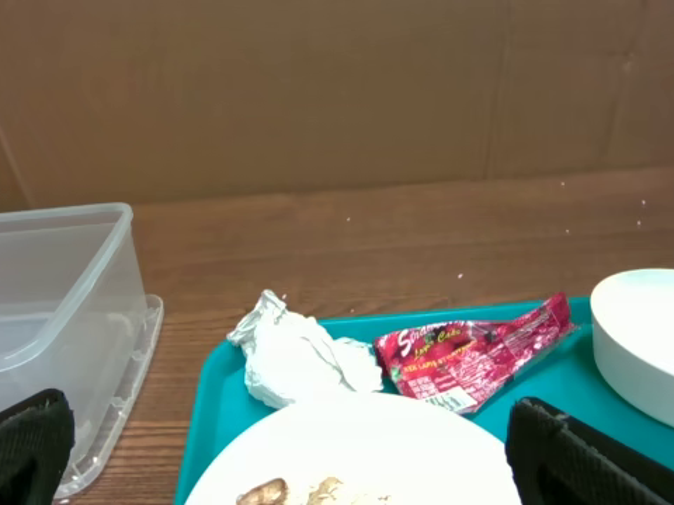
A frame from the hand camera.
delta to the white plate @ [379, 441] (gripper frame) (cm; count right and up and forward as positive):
(+5.0, -13.6, +11.3)
